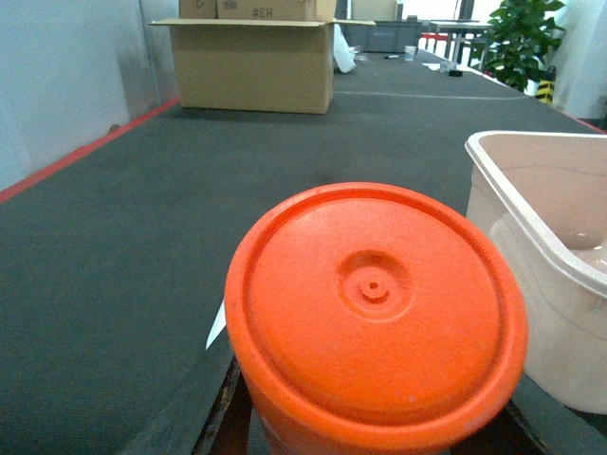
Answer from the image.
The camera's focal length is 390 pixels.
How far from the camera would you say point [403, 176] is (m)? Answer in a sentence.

Relative to the camera, point [403, 176] sits at a depth of 0.763 metres.

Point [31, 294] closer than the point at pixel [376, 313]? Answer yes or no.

No.

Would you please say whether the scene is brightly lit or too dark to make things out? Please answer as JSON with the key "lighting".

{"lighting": "brightly lit"}

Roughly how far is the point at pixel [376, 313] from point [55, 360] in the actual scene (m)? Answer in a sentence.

The real-world distance between the point at pixel [376, 313] and point [55, 360] is approximately 0.402 metres.

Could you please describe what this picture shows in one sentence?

A round, glossy orange object is close to the camera above a dark work surface, with a pale open bin on the right and a cardboard box and a leafy green plant in the background.

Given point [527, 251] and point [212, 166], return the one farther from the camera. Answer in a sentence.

Given point [527, 251] and point [212, 166], the farther one from the lens is point [212, 166].

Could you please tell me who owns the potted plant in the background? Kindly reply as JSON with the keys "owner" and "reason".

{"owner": null, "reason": "I'm sorry, but the photo doesn't show who owns it."}

